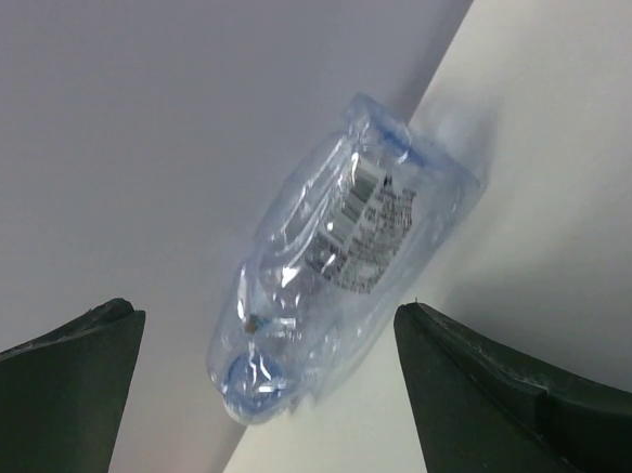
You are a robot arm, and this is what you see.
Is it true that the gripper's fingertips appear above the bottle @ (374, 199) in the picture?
no
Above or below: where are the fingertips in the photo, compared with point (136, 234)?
below
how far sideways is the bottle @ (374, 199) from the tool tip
right: 34 mm
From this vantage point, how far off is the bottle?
152 mm
